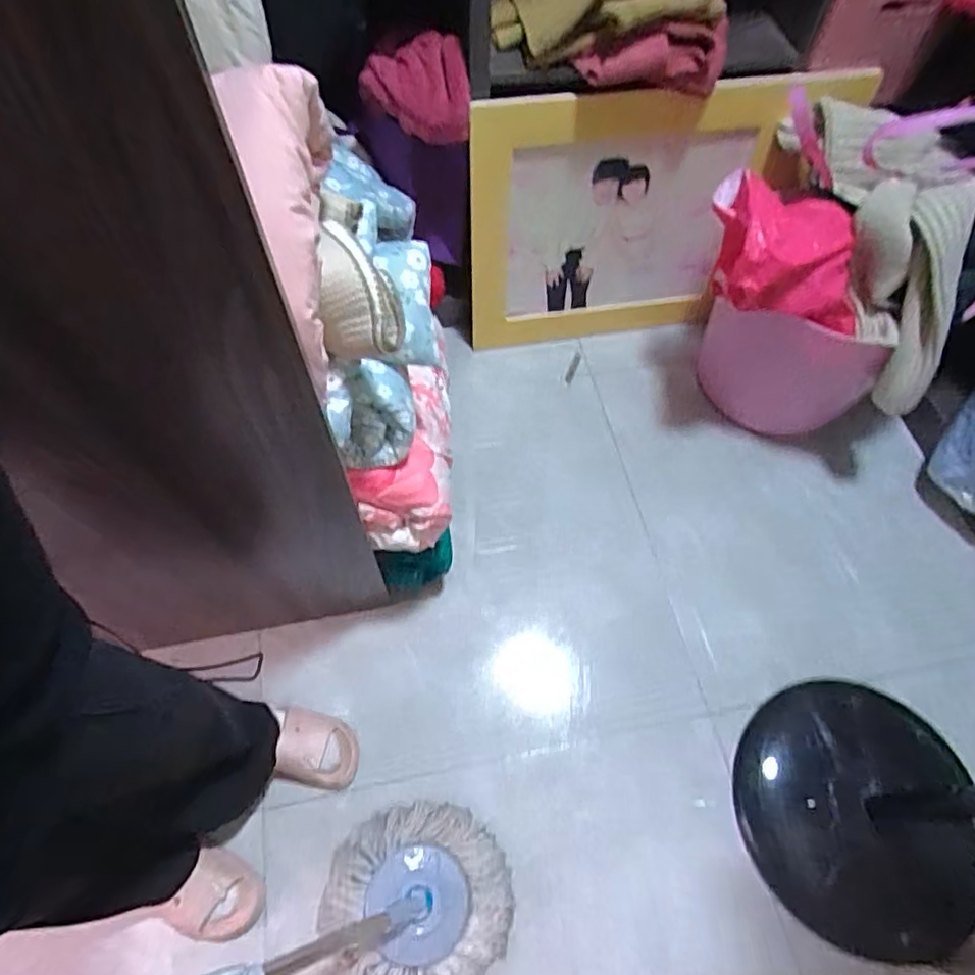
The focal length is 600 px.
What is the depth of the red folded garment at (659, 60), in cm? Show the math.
Endpoints: (572, 66), (726, 43)
Real span ≈ 26.5 cm
Span in the image = √((726 − 572)² + (66 − 43)²) = 156 px
Distance = focal length × real span / span in the image = 600 × 26.5 / 156 = 101.9 cm
